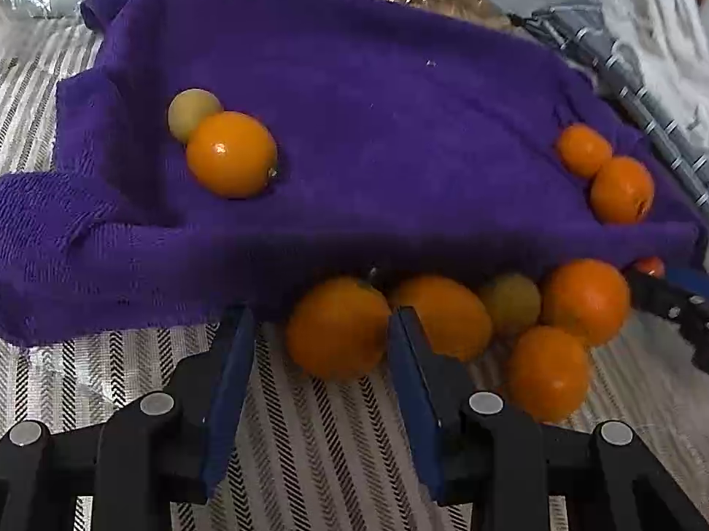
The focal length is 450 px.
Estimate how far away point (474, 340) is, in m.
0.14
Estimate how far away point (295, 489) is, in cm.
11.0
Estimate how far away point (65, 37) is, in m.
0.23
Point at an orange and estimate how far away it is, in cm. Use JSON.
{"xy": [339, 326], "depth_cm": 11.9}
